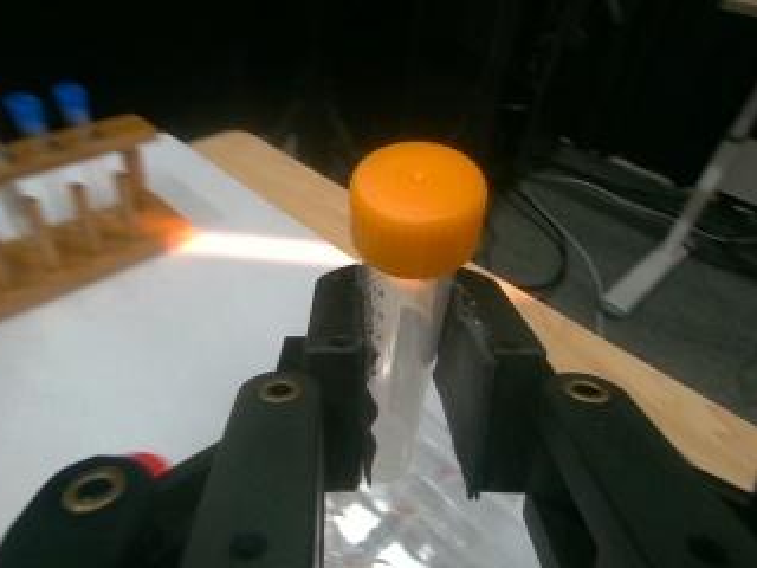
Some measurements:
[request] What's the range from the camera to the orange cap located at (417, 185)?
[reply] Estimated at 65 millimeters.
